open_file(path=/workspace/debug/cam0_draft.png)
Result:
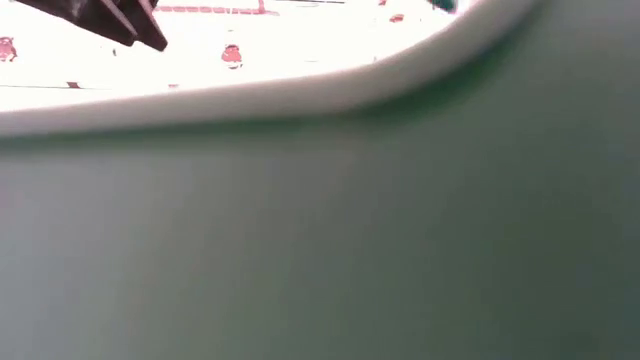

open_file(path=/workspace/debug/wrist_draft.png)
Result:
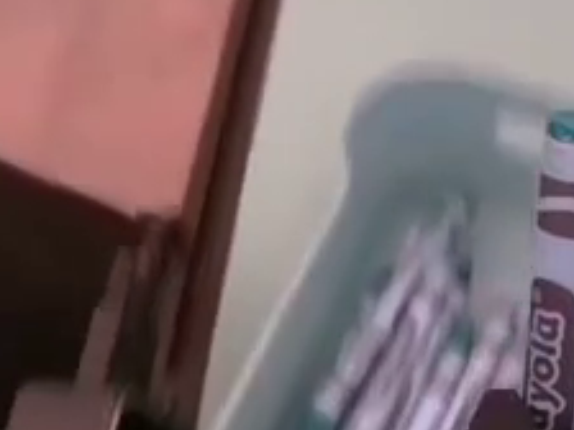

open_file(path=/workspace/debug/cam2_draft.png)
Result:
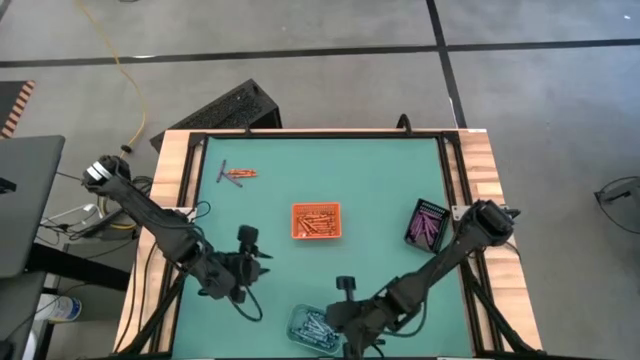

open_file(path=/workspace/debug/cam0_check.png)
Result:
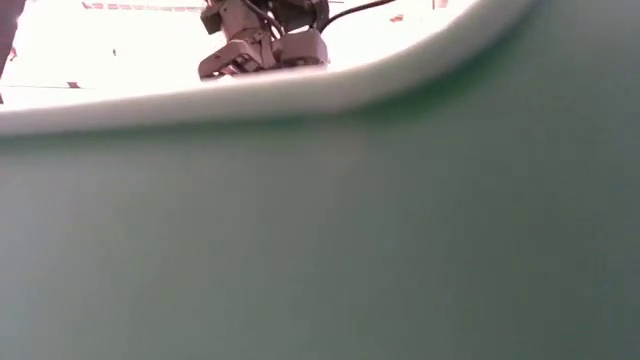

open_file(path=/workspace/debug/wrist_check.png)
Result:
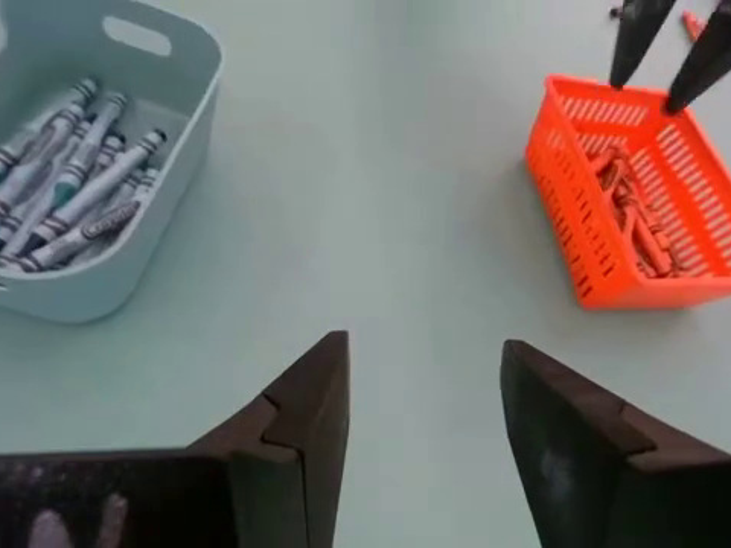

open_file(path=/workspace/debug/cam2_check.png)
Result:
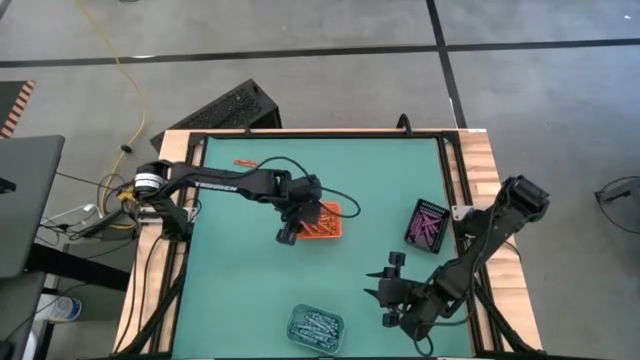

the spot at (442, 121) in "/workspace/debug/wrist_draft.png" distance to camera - 0.225 m
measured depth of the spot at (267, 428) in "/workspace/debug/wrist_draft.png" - 0.209 m
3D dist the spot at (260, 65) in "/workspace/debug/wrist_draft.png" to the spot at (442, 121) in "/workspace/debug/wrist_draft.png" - 0.082 m
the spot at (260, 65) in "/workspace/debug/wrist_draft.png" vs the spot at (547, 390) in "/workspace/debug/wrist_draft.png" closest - the spot at (547, 390) in "/workspace/debug/wrist_draft.png"
